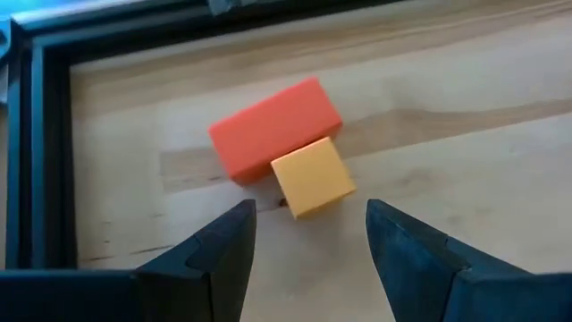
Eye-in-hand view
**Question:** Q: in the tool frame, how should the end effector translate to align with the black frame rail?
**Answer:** Adjust 14.6 centimetres left and 0.7 centimetres up.

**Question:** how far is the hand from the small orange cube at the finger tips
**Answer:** 2.9 centimetres, roughly.

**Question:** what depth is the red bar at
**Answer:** It's about 14.2 centimetres away.

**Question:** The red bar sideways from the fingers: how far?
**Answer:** Something like 1.7 centimetres left.

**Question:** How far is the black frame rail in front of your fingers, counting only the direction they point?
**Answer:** 5.1 centimetres from the fingertips.

